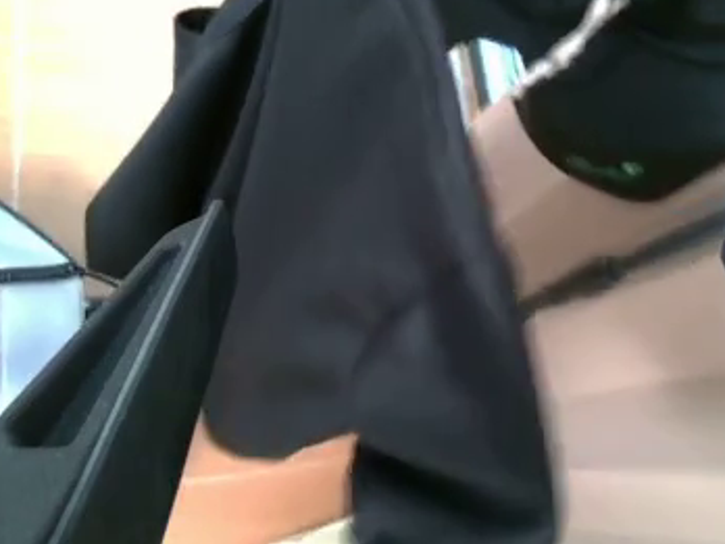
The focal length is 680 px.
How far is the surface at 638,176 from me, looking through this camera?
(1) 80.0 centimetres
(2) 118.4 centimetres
(1)
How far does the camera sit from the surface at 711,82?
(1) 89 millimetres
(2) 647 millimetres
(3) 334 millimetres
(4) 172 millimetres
(2)
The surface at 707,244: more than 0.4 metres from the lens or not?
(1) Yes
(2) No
(1)
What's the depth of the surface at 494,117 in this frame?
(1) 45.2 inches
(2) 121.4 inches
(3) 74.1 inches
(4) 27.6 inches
(1)
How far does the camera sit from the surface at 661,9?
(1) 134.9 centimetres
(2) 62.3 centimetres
(2)
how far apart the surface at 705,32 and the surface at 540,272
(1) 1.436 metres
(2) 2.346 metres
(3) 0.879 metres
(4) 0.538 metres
(4)
